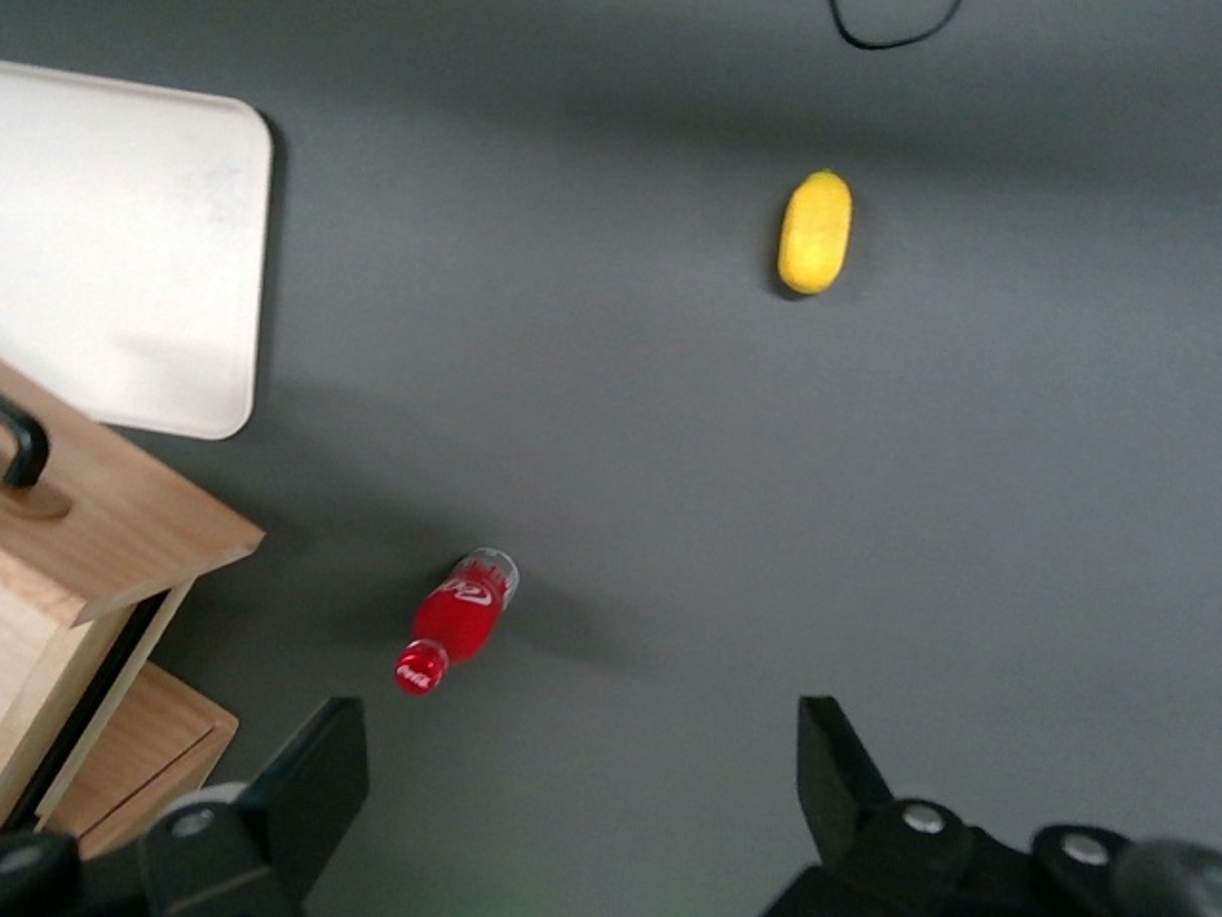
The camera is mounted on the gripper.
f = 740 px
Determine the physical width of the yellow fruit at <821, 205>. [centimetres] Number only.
4.8

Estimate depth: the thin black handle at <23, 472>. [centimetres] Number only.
34.7

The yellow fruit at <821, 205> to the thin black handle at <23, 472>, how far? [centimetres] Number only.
50.3

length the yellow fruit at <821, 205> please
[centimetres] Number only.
9.0

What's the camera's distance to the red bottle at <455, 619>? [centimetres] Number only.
49.9

